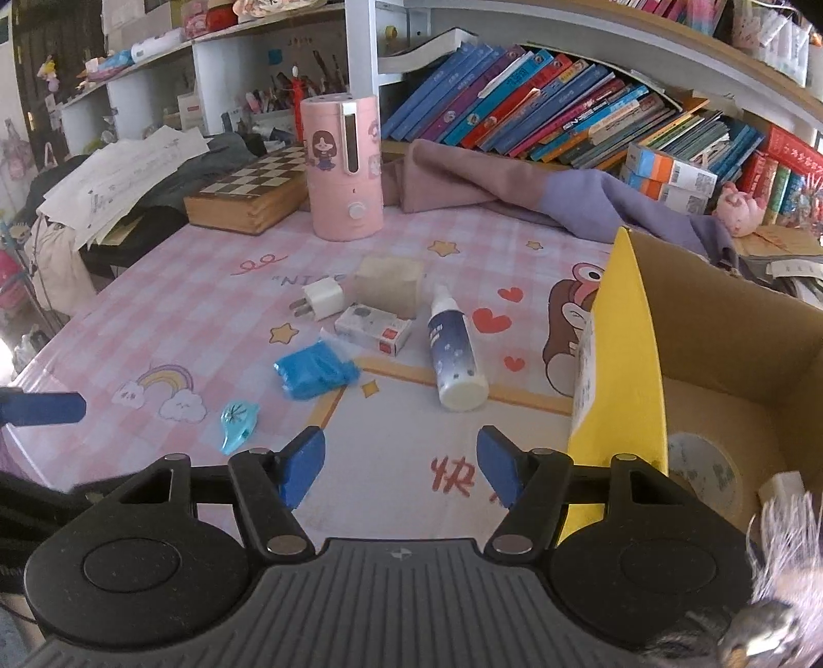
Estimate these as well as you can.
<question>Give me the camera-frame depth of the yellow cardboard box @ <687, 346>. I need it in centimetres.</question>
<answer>The yellow cardboard box @ <687, 346> has a depth from the camera of 24.9 centimetres.</answer>
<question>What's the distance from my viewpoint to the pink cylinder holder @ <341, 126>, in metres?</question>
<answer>Seen from the camera, the pink cylinder holder @ <341, 126> lies at a depth of 0.338 metres.</answer>
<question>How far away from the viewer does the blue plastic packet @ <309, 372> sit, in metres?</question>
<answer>From where the picture was taken, the blue plastic packet @ <309, 372> is about 0.268 metres away.</answer>
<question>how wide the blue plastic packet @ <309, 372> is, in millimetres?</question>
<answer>The physical width of the blue plastic packet @ <309, 372> comes out to 46 millimetres.</answer>
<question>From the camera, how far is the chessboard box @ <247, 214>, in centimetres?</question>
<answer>Seen from the camera, the chessboard box @ <247, 214> lies at a depth of 43.7 centimetres.</answer>
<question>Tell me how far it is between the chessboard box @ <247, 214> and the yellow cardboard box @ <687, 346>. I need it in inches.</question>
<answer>The 3D distance between the chessboard box @ <247, 214> and the yellow cardboard box @ <687, 346> comes to 19.4 inches.</answer>
